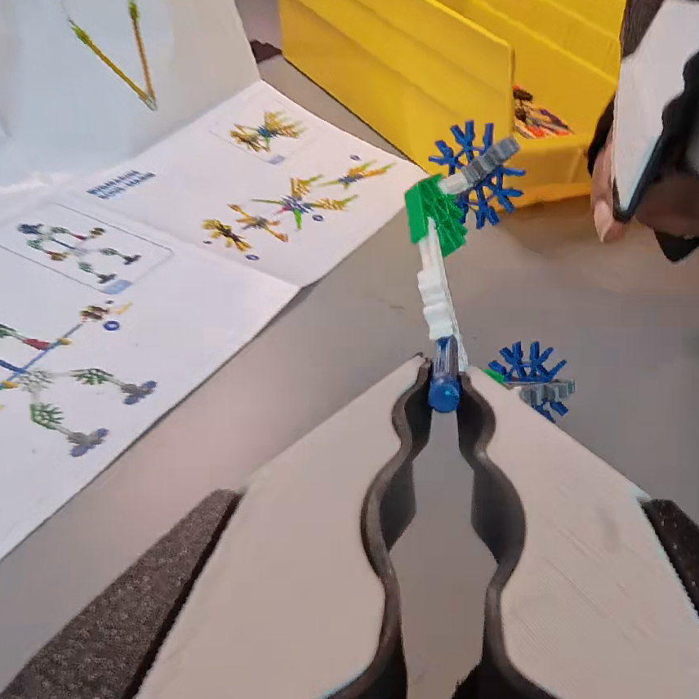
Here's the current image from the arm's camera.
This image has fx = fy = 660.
the spot at 624,270 or the spot at 156,661 nearer camera: the spot at 156,661
line length the spot at 334,521 to the spot at 447,153: 179 mm
camera-to-spot at 681,681 distance: 61 mm
nearer item, the spot at 334,521 vs the spot at 563,698: the spot at 563,698
